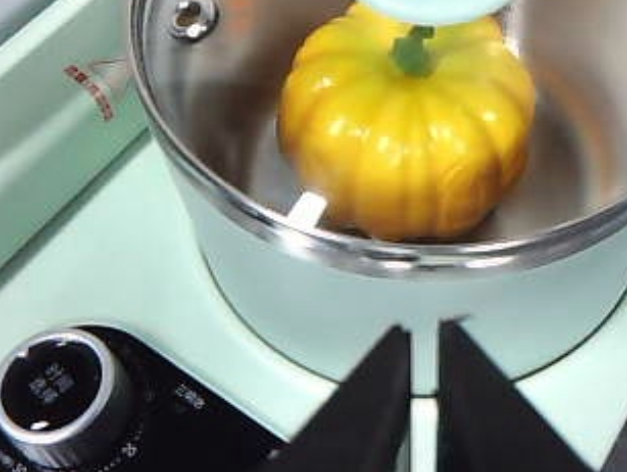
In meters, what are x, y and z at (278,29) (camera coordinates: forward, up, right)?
(0.291, 0.066, -0.011)

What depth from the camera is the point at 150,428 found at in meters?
0.28

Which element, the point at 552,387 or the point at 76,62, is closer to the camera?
the point at 552,387

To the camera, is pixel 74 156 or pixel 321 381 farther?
pixel 74 156

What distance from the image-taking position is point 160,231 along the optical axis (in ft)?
1.02

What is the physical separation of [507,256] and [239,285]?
0.295ft

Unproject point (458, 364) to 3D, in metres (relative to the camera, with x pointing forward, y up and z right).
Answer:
(0.108, -0.015, 0.017)

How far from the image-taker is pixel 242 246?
0.23 m

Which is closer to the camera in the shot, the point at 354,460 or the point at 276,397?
the point at 354,460

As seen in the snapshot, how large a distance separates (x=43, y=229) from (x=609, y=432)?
188 mm

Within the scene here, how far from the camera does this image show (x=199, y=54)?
0.860 feet

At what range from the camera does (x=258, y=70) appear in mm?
287

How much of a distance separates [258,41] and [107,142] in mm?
64

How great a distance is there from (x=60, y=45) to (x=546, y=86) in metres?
0.15

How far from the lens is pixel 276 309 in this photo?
257mm

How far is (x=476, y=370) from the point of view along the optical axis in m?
0.11

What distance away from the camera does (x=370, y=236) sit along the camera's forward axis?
0.939 ft
